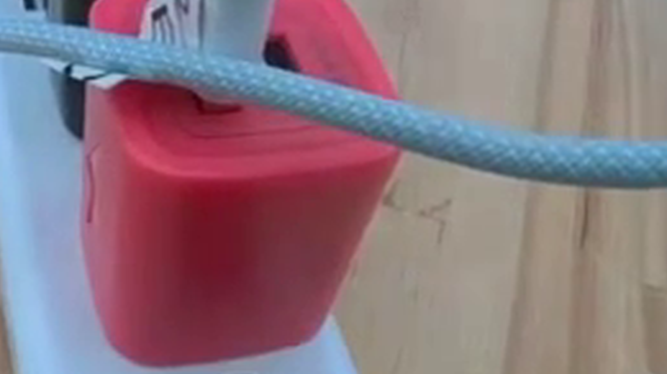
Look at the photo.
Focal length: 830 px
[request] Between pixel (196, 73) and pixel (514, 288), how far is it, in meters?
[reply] ~0.104 meters
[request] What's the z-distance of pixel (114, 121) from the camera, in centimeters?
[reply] Maybe 10.6 centimeters.
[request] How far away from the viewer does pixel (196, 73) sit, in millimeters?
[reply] It's roughly 99 millimeters from the lens.
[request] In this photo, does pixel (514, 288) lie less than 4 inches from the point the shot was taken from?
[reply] no
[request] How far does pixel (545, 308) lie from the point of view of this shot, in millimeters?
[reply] Maybe 180 millimeters.
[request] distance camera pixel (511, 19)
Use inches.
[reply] 9.4 inches, roughly.
